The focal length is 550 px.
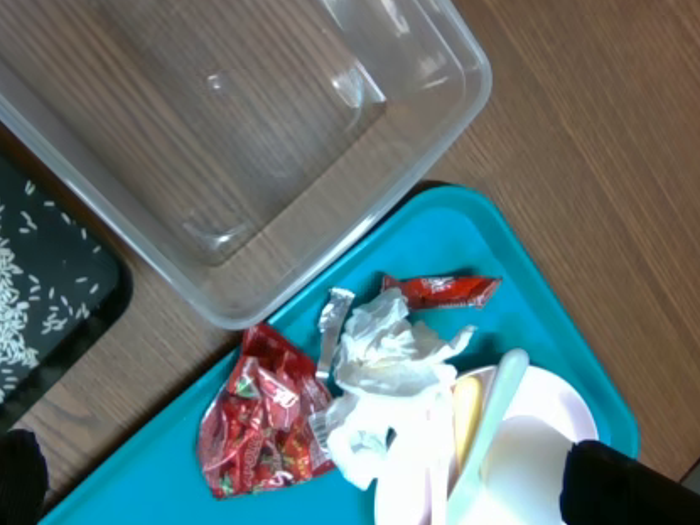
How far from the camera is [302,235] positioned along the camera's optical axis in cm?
35.3

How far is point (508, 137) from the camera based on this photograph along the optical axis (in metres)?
0.396

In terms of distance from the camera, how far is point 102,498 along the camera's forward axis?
0.333 m

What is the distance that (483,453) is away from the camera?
395mm

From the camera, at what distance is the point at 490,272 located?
0.403 meters

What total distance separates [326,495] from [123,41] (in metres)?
0.322

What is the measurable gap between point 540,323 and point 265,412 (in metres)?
0.219

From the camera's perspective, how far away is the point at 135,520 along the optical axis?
342mm

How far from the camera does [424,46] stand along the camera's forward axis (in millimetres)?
291

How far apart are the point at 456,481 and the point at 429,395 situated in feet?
0.349

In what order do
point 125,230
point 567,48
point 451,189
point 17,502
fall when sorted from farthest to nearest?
point 567,48
point 451,189
point 125,230
point 17,502

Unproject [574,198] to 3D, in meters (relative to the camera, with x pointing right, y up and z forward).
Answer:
(0.166, 0.048, 0.422)

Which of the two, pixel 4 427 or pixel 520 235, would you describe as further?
pixel 520 235

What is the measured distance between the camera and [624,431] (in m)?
0.453

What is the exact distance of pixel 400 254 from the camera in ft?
1.239

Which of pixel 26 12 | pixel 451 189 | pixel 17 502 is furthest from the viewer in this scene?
pixel 451 189

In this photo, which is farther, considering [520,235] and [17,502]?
[520,235]

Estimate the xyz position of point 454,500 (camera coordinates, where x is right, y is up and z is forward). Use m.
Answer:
(0.075, -0.172, 0.400)

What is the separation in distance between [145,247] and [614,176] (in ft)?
1.165

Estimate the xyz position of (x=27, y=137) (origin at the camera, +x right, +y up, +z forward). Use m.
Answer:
(-0.131, 0.051, 0.212)

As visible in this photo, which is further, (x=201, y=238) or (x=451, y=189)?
(x=451, y=189)

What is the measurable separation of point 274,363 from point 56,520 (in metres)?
0.170

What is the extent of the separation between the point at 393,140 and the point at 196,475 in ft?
0.830
